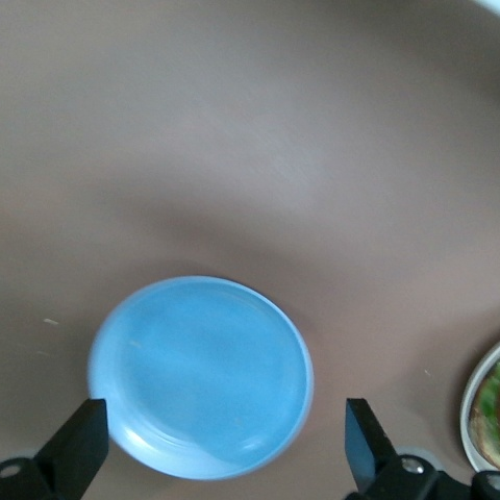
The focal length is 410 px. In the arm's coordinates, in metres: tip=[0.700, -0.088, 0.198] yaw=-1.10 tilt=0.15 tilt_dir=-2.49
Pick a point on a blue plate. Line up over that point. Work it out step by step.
Blue plate: at (198, 365)
Where the gripper would land: (236, 269)
Offset right in the picture ≈ -0.039 m
Offset up in the picture ≈ -0.091 m
Picture right, in the arm's axes = (cos(yaw), sin(yaw)) = (cos(-1.10), sin(-1.10)) = (0.454, -0.891)
Picture up, in the arm's axes = (-sin(yaw), cos(yaw)) = (0.891, 0.454)
Move = offset right * picture right + offset up * picture up = -0.039 * (0.454, -0.891) + (-0.091) * (0.891, 0.454) = (-0.099, -0.007) m
Goal = tip + move = (0.700, -0.088) + (-0.099, -0.007) = (0.601, -0.095) m
Length of the move = sqrt((-0.099)^2 + (-0.007)^2) = 0.099 m
Lined up before the move (within 0.02 m)? 0.099 >= 0.02, so no
